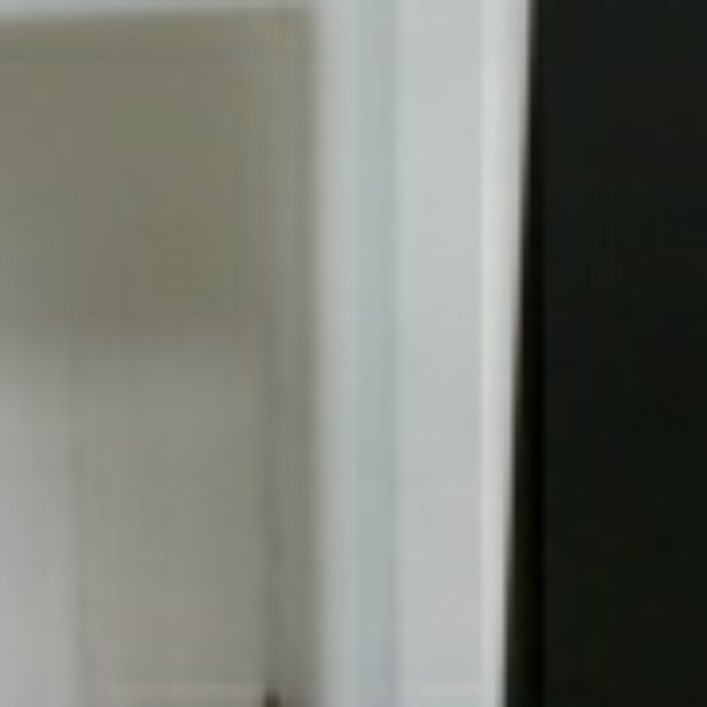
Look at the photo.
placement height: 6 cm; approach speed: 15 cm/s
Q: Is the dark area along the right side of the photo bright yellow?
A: No, it is black.
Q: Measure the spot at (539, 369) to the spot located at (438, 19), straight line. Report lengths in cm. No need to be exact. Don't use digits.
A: five centimetres
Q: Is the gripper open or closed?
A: No gripper can be clearly identified in this photo, so whether it is open or closed cannot be determined.
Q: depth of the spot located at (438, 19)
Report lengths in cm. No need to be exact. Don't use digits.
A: sixteen centimetres
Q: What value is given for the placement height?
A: The placement height is given as 6 cm.
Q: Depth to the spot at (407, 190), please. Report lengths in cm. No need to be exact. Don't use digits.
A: sixteen centimetres
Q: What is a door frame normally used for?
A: Surrounding and supporting a door
